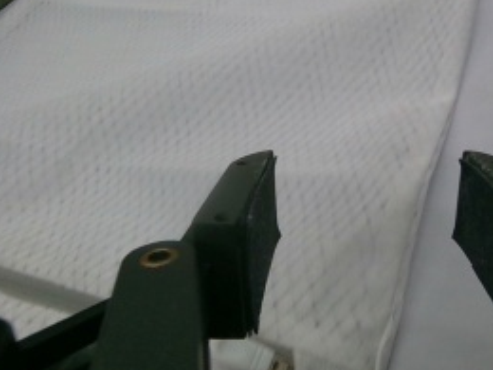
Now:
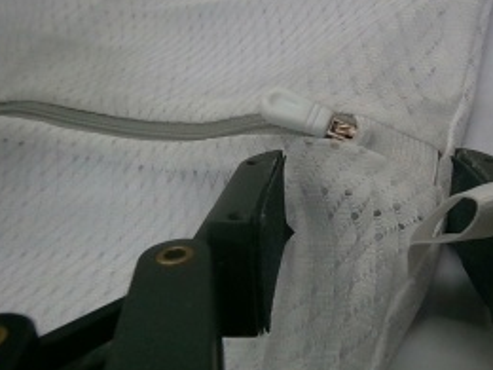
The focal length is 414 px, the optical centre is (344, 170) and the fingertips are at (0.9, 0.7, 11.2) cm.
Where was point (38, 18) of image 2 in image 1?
[2, 170]
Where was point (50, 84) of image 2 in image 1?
[9, 246]
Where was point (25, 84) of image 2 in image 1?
out of view
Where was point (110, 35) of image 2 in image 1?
[73, 188]
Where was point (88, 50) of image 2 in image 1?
[50, 202]
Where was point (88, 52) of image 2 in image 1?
[50, 204]
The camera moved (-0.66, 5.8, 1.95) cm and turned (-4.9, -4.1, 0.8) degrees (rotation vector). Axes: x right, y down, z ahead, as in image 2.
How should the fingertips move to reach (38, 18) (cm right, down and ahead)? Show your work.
Same point in image 1: (2, 170)
Lens distortion: small
With the camera's turn undone = (2, 170) rotated by (4.9, 4.1, -0.8) degrees = (48, 140)
Parallax in y = 140 − 18 = 122 px
Pixels from centre = 140 − 170 = -30 px
Depth = (focal length × move down − pixels from centre × move ahead) ÷ parallax = (414 × 5.8 − (-30) × 1.95) ÷ 122 = (2401.2 − (-58.5)) ÷ 122 = 2459.7 ÷ 122 = 20.2 cm
Right of the camera ≈ -15.1 cm
Down from the camera ≈ -7.5 cm
From the fingertips = (right, down, depth) − fingertips = (-15.1, -7.5, 20.2) − (0.9, 0.7, 11.2) = (-16.0, -8.2, 9.0) cm
Between the fingers? no
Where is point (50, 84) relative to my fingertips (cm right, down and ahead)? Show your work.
Same point in image 1: (9, 246)
Lens distortion: small
With the camera's turn undone = (9, 246) rotated by (4.9, 4.1, -0.8) degrees = (60, 211)
Parallax in y = 211 − 84 = 127 px
Pixels from centre = 211 − 170 = 41 px
Depth = (focal length × move down − pixels from centre × move ahead) ÷ parallax = (414 × 5.8 − 41 × 1.95) ÷ 127 = (2401.2 − 79.95) ÷ 127 = 2321.25 ÷ 127 = 18.3 cm
Right of the camera ≈ -13.2 cm
Down from the camera ≈ -3.8 cm
From the fingertips = (right, down, depth) − fingertips = (-13.2, -3.8, 18.3) − (0.9, 0.7, 11.2) = (-14.1, -4.5, 7.1) cm
Between the fingers? no
